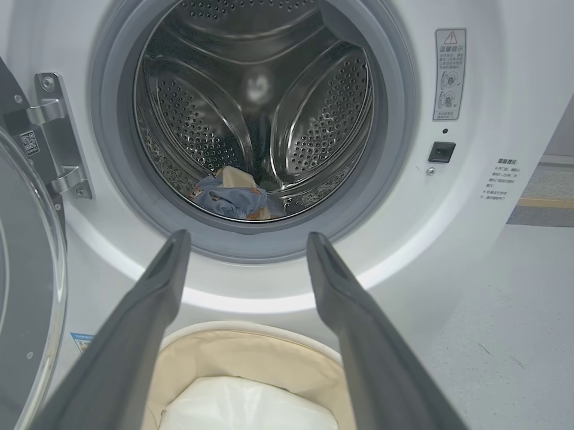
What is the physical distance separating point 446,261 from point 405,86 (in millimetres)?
216

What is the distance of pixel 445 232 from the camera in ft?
1.14

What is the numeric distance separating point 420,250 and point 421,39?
0.23m

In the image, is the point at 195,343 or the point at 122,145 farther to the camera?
the point at 195,343

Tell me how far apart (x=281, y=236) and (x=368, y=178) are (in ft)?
0.44

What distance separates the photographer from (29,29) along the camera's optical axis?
230mm

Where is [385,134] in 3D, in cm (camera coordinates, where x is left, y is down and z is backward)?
(-9.9, -8.1, -30.4)

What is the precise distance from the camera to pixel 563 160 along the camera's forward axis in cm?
132.9

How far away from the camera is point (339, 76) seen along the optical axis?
1.885ft

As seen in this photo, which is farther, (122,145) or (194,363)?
(194,363)

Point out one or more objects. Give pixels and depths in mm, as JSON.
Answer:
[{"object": "perforated steel drum", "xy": [320, 107], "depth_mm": 608}, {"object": "metal hinge", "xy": [57, 137], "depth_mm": 288}]

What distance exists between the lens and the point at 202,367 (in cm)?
44.9

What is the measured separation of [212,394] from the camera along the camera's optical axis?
0.43 metres

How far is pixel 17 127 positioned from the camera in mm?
230

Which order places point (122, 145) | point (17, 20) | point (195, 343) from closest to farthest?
point (17, 20) < point (122, 145) < point (195, 343)

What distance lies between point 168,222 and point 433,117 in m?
0.32

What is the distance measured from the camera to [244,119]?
0.62 metres

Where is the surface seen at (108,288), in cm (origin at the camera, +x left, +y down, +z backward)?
(24.8, 10.3, -39.3)
